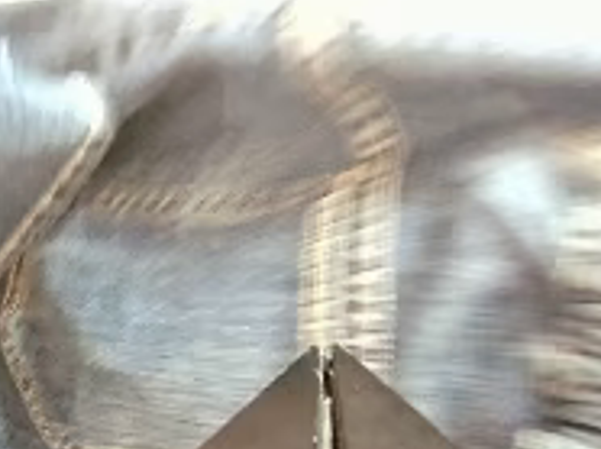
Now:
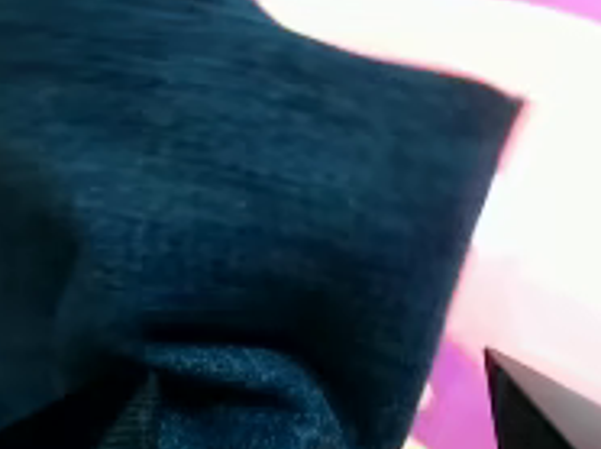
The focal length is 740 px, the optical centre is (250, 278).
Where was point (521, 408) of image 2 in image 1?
on the gripper
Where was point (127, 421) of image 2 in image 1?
on the gripper
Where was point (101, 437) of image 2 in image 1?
on the gripper
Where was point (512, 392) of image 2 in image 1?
on the gripper
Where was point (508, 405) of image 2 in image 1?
on the gripper
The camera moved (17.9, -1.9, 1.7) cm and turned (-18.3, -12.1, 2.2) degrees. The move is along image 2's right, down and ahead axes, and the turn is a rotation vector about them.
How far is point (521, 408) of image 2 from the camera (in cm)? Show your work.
Match in image 1: it moves with the camera, so can't triangulate
Depth: about 13.9 cm
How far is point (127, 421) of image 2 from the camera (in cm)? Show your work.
Match in image 1: it moves with the camera, so can't triangulate
Depth: about 13.5 cm
